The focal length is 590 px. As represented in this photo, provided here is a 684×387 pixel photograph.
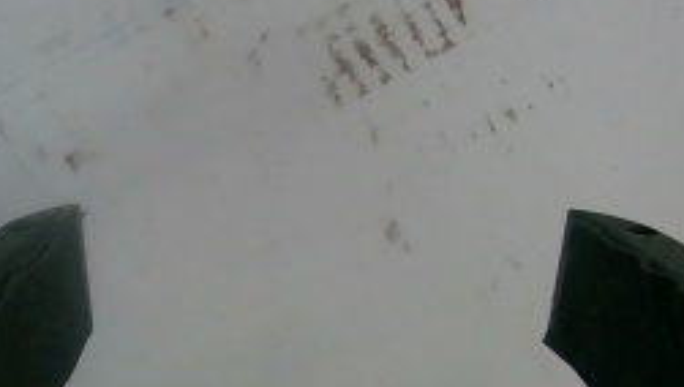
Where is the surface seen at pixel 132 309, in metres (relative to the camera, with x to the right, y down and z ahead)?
(-0.093, 0.052, 0.252)

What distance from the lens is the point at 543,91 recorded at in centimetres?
28.2

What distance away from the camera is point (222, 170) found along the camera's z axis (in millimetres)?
255

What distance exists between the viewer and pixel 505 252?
286 mm

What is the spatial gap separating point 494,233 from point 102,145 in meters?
0.181

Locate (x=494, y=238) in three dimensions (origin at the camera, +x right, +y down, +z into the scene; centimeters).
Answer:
(6.9, 2.1, 28.4)

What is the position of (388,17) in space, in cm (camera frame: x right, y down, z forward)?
(1.9, -7.7, 26.5)

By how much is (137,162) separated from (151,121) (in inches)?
0.74

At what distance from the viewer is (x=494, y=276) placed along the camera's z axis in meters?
0.286

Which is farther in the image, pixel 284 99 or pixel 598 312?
pixel 284 99

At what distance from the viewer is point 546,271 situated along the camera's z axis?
290 millimetres

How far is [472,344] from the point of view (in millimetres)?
286

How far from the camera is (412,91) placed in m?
0.270

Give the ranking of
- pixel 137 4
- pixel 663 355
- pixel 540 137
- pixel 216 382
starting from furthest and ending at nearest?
pixel 540 137 > pixel 216 382 > pixel 137 4 > pixel 663 355

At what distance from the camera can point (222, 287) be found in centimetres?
26.0

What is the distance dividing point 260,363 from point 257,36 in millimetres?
146

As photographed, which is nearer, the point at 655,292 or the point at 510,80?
the point at 655,292

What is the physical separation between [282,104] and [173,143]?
5.0 cm

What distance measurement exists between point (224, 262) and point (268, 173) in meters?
0.044

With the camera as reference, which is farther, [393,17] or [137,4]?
[393,17]

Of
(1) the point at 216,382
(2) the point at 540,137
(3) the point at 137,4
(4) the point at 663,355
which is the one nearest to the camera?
(4) the point at 663,355

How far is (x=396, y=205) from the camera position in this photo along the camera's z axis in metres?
0.273

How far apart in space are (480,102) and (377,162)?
0.177 feet
